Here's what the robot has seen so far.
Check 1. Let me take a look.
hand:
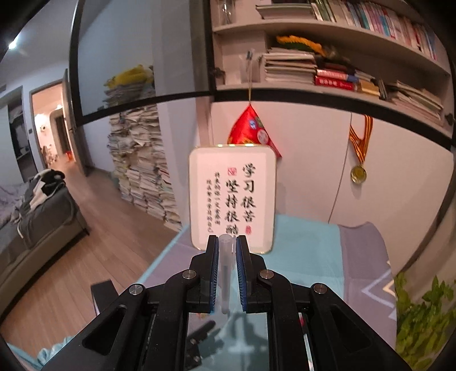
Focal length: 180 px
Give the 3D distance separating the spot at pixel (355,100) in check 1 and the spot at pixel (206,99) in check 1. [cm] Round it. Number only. 54
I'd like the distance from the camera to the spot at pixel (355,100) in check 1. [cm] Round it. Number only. 38
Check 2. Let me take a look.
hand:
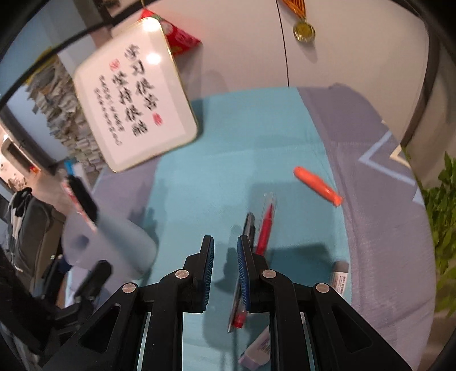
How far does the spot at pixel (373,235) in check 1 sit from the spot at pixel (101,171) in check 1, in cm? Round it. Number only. 325
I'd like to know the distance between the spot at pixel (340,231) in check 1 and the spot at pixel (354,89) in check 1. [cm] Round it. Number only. 44
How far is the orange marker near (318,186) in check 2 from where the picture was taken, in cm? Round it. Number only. 17
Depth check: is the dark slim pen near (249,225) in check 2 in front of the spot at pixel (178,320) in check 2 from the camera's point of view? no
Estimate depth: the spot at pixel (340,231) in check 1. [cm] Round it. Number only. 41
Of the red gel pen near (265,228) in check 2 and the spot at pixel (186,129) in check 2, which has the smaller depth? red gel pen near (265,228) in check 2
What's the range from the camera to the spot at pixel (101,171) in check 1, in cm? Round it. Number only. 236
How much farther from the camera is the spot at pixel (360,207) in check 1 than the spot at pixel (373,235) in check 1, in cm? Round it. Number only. 14
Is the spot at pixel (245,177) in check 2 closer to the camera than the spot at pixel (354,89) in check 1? yes
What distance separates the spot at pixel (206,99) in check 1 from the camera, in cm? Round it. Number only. 60
